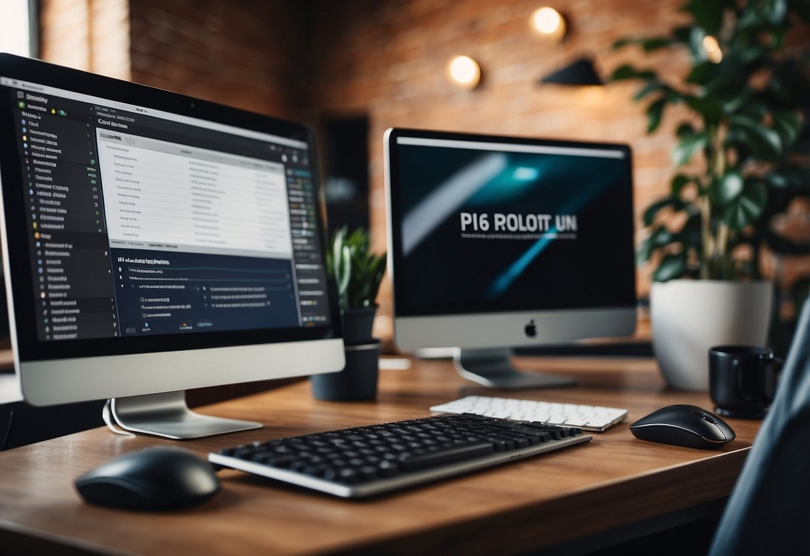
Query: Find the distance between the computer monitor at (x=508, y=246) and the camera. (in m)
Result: 1.63
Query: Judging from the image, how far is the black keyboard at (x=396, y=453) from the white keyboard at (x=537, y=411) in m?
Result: 0.35
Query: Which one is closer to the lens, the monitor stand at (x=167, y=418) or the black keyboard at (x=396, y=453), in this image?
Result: black keyboard
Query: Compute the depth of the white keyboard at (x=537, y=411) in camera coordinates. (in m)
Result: 1.29
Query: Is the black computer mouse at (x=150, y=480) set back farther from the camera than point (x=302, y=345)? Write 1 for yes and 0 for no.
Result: 0
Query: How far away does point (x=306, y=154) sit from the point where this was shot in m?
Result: 1.43
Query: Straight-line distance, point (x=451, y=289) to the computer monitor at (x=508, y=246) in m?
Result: 0.14
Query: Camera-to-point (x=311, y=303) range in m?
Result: 1.38
